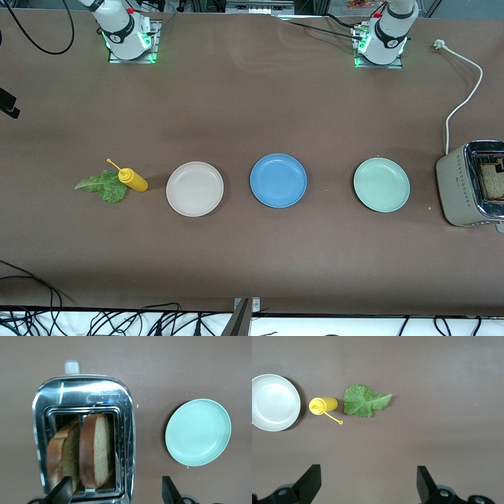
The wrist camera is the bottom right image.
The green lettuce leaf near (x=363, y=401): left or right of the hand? left
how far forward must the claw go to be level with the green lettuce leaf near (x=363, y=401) 41.1 cm
